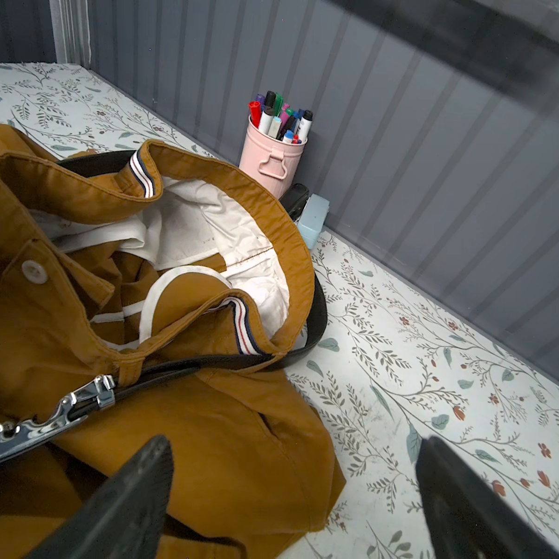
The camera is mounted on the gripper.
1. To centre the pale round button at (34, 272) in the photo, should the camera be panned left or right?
left
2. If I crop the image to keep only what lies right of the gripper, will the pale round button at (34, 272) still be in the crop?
no
